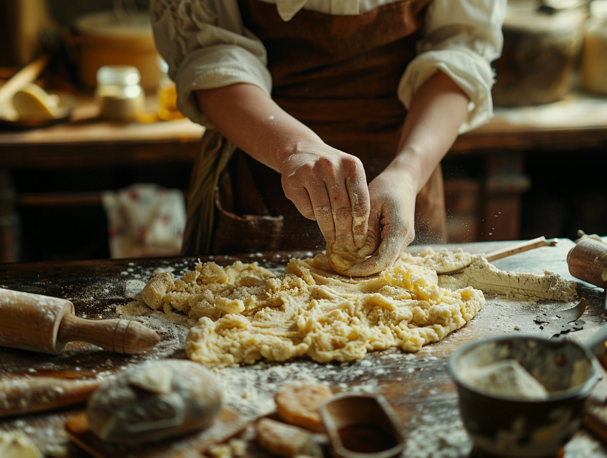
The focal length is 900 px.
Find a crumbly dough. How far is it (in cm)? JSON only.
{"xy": [336, 306], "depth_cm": 106.6}
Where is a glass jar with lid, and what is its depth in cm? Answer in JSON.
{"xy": [119, 93], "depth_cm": 180.6}
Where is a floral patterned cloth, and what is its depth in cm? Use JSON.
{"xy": [144, 220], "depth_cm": 177.5}
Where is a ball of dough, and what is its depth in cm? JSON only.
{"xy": [154, 402], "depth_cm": 88.5}
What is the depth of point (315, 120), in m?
1.310
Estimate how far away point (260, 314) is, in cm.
106.4
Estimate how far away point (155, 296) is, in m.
1.092
